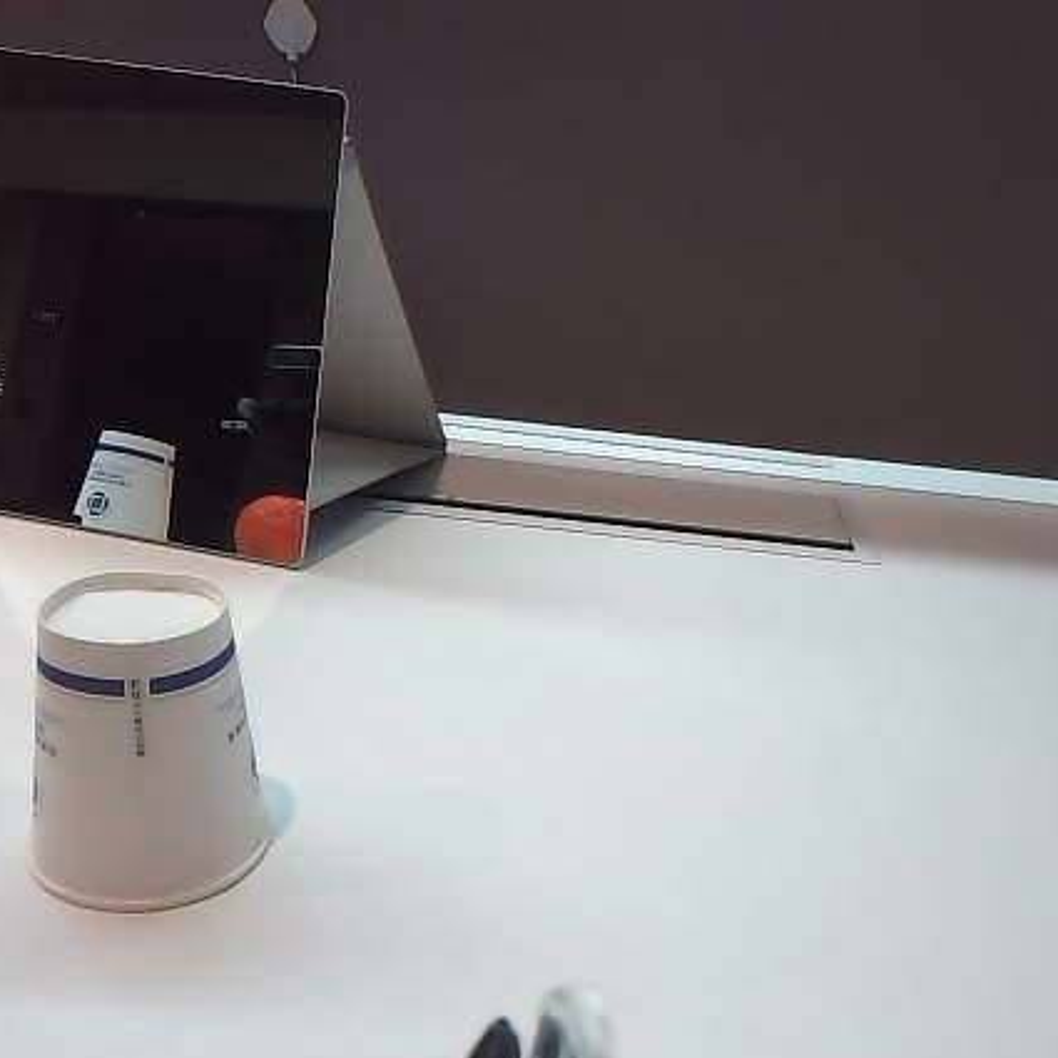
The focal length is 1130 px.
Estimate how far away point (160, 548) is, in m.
0.585
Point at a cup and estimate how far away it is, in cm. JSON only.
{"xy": [150, 820], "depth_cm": 34.0}
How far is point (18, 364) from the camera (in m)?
0.590
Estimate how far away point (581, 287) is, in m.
0.754
